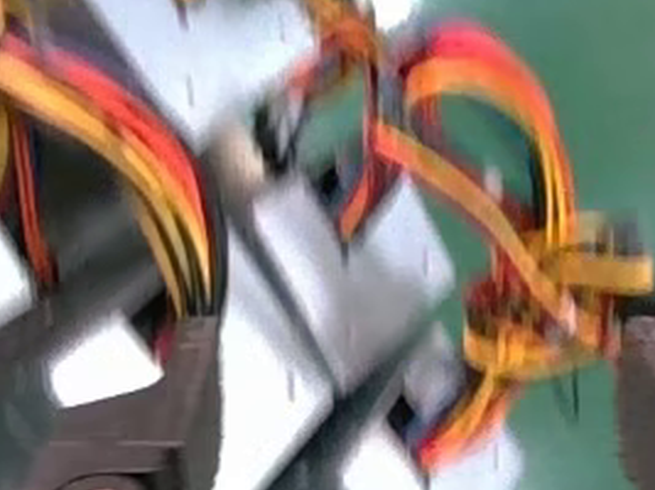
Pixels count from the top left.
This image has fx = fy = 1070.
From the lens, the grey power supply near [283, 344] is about 12 inches away.
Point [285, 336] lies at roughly 12 inches from the camera.
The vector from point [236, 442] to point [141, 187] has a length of 3 inches.
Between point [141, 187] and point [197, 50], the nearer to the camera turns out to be point [141, 187].
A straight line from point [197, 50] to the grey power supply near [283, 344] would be 3 inches long.
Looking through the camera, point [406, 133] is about 12 inches away.
